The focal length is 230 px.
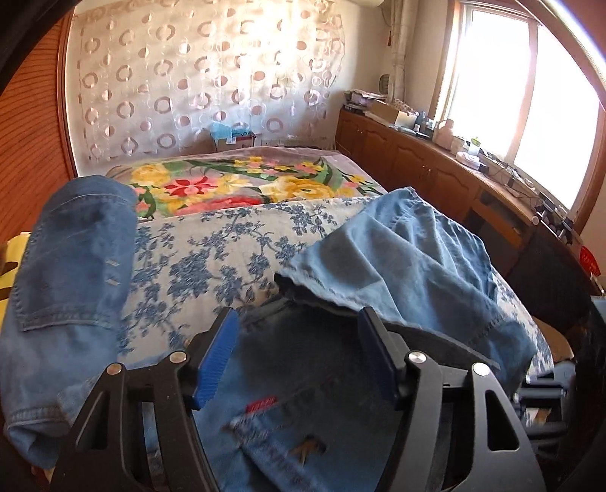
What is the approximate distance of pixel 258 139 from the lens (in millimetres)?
1737

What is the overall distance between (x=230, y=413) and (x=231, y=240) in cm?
19.7

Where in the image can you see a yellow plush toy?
(11, 249)

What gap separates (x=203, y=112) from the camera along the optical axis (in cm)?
142.5

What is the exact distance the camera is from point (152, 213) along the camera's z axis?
669 mm

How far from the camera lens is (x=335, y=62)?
1463mm

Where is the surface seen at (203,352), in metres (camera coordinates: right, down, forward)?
(-0.033, 0.035, 0.073)

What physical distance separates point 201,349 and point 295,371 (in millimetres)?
73

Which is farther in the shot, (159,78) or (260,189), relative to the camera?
(159,78)

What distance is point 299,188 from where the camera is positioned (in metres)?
0.94

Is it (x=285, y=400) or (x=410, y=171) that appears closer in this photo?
(x=285, y=400)

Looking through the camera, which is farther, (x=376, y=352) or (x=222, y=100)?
(x=222, y=100)

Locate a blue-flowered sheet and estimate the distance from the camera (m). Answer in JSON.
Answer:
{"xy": [227, 246], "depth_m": 0.257}

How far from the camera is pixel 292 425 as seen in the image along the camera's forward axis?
101mm

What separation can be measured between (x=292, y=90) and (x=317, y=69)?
28.7 centimetres

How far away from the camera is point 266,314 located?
16.3cm

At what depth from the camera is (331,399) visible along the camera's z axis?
117 millimetres

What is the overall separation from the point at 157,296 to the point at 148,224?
0.12 meters

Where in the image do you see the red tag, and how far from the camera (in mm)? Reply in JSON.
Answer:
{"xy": [261, 405], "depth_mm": 106}

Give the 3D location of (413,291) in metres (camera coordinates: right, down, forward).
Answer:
(0.106, 0.034, 0.196)

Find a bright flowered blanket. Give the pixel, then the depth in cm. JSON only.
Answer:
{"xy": [227, 181], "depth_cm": 90.7}
